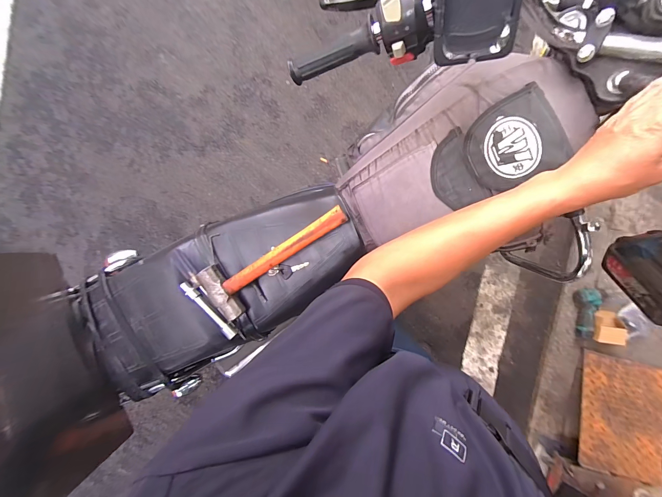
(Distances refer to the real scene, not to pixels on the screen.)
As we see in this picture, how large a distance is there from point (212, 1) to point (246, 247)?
1.310m

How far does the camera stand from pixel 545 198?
1.052ft

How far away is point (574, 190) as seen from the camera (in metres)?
0.312

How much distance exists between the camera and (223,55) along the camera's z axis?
1.330m

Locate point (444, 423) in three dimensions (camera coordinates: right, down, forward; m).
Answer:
(0.083, 0.129, 0.223)

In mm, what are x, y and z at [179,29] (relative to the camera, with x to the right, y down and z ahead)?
(-676, -973, 1348)

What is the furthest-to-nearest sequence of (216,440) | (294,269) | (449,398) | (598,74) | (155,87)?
(155,87) > (294,269) > (598,74) > (449,398) > (216,440)

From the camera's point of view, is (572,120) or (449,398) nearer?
(449,398)

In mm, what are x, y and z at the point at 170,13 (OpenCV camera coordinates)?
(-719, -1053, 1356)

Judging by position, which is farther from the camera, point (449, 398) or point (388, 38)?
point (388, 38)

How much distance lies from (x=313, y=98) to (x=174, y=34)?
2.256 ft

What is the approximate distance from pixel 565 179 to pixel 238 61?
4.642 feet

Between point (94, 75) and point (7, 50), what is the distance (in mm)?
385

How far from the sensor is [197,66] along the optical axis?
4.404ft

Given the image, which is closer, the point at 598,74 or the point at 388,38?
the point at 388,38

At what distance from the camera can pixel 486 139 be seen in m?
0.403

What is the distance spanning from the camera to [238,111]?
1.354m

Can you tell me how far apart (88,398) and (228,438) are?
70.4cm

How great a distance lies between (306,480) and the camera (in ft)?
0.487

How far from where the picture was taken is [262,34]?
1.322 metres

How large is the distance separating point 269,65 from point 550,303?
1575 millimetres

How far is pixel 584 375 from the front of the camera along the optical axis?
47.34 inches

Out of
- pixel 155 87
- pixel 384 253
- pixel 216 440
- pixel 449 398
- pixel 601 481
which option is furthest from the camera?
pixel 155 87
